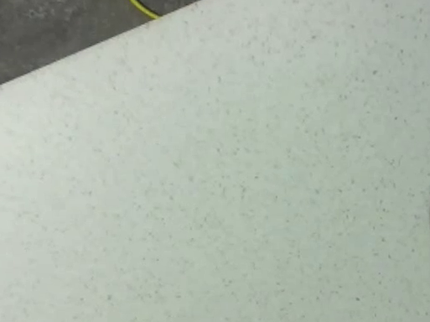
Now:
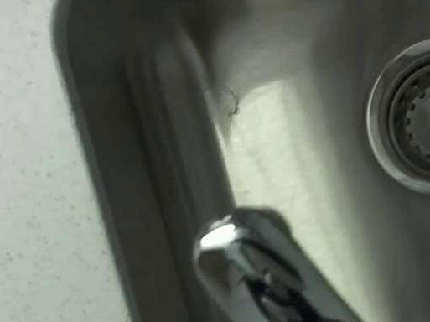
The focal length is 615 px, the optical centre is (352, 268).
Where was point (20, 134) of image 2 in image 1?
[405, 282]
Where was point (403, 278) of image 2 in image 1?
out of view
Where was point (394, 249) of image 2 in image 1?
out of view
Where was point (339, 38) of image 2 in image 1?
out of view
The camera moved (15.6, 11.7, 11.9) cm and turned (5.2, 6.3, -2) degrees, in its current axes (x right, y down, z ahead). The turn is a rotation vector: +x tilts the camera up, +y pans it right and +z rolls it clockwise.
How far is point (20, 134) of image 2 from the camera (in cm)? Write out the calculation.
In image 1: (405, 282)
Lens distortion: small
Without the rotation = (405, 282) rotated by (-5.2, -6.3, 2) degrees = (336, 339)
Shift in x = 336 - 20 = 316 px
Pixels from centre = 336 - 352 = -16 px
Depth = (focal length · move right - pixels from centre · move ahead) / shift = (615 · 15.6 - (-16) · 11.9) / 316 = (9594 - (-190.4)) / 316 = 9784.4 / 316 = 31.0 cm
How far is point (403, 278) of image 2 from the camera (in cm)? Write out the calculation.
In image 1: out of view, so can't triangulate
Depth ≈ 46.0 cm
